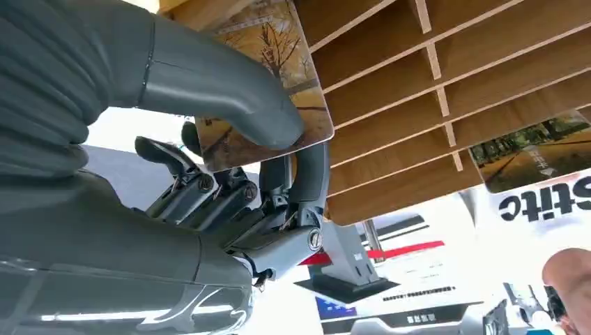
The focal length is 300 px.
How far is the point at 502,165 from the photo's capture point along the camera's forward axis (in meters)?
0.168

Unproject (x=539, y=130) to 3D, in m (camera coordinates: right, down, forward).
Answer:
(0.134, -0.022, 0.164)

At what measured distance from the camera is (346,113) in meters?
0.162

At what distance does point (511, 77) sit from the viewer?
0.507 feet

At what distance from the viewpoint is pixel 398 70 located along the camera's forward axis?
6.04 inches

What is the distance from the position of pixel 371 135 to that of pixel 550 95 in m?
0.097

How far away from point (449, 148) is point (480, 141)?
1.7cm

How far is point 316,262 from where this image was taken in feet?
4.781

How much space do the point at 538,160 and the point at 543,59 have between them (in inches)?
2.01

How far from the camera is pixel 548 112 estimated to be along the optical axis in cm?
16.0

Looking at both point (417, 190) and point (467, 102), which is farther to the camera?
point (417, 190)

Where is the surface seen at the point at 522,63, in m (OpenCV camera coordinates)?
(0.116, -0.054, 0.153)

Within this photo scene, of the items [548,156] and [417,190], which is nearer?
[548,156]

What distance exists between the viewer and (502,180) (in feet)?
0.543

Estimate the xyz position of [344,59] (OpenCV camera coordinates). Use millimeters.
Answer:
(23, -52, 141)

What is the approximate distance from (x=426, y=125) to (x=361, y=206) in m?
0.088

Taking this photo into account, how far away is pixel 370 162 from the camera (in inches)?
8.02

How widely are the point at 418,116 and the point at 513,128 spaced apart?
0.175ft

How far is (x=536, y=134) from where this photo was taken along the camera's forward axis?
0.538 feet

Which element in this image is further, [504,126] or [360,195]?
[360,195]

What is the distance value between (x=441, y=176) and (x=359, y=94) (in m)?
0.099
